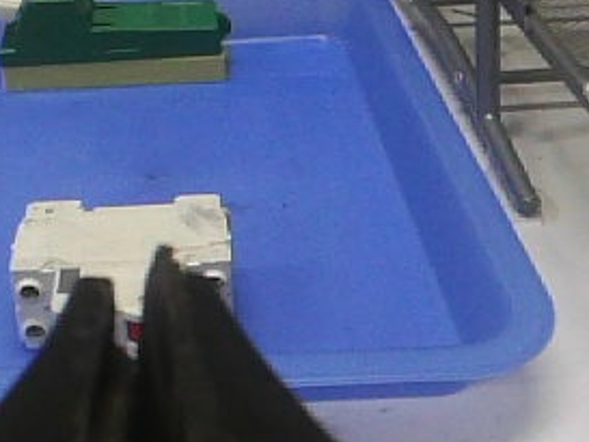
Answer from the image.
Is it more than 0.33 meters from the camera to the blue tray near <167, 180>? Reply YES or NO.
YES.
